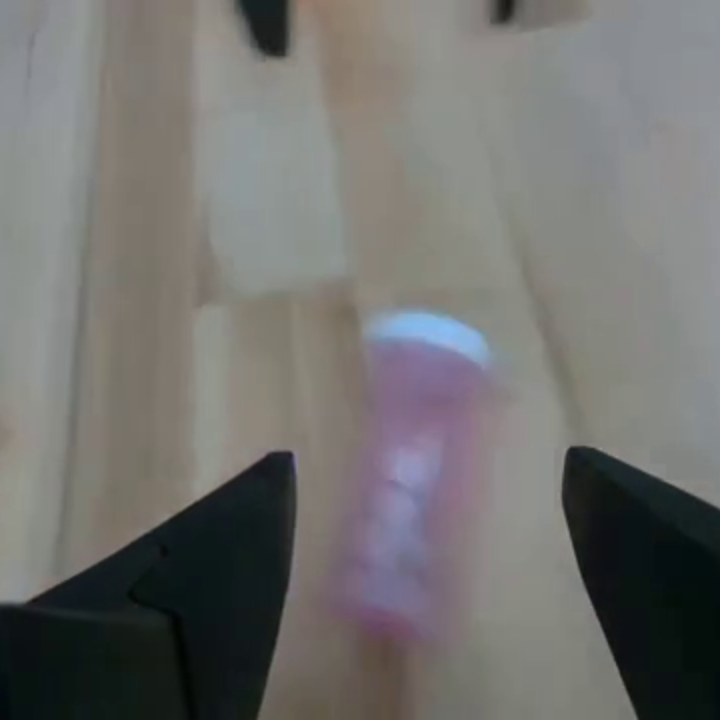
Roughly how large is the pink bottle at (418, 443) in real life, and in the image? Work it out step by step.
Actual span ≈ 7.6 cm
Edge pixels: (399, 639), (432, 312)
Span in the image = √((432 − 399)² + (639 − 312)²) = 329 px
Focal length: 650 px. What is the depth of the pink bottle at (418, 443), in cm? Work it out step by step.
Distance = focal length × actual span ÷ span in the image = 650 × 7.6 ÷ 329 = 15.0 cm
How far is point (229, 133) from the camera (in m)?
0.206
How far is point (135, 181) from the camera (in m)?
0.203
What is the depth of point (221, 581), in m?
0.070
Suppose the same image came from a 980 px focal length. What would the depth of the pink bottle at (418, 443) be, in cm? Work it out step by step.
Distance = focal length × actual span ÷ span in the image = 980 × 7.6 ÷ 329 = 22.6 cm
